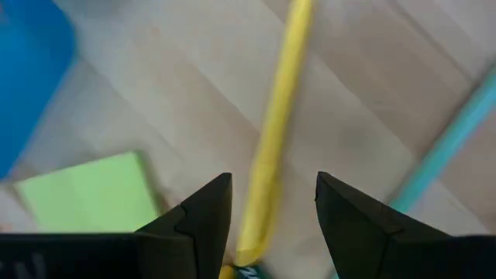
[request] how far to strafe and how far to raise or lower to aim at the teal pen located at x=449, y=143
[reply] Right 7.1 cm / up 1.9 cm
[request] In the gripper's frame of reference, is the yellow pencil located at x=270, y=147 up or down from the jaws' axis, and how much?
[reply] Up 1.0 cm
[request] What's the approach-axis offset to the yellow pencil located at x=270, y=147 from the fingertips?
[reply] 1.7 cm
